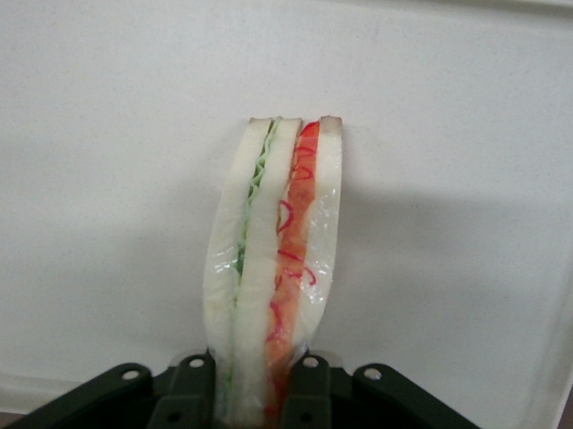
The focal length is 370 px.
Operator: What is the distance between the camera and pixel x=100, y=151?
Robot: 8.0 inches
Operator: Give me the depth of pixel x=449, y=230.
Robot: 8.1 inches
Operator: From the camera's point of view, is pixel x=196, y=54 or pixel x=497, y=358 farther away?
Robot: pixel x=497, y=358
Operator: What's the length of the vector from pixel x=196, y=54 to pixel x=263, y=103?
Robot: 1.7 inches
Operator: Please report the distance between the lens and pixel x=479, y=302.
Robot: 8.5 inches
Operator: Compute the depth of pixel x=527, y=225 in camera coordinates.
Robot: 8.0 inches
